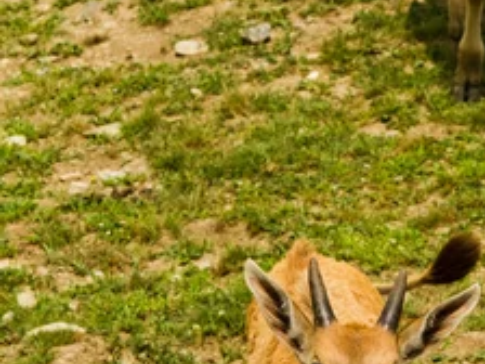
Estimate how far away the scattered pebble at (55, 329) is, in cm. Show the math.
Opposite edges: (26, 333), (85, 329)
True size ≈ 35.9 cm
Size in the image = √((85 - 26)² + (333 - 329)²) = 59 px
Focal length ≈ 2210 px
Depth = focal length · true size / size in the image = 2210 · 35.9 / 59 = 1344.7 cm
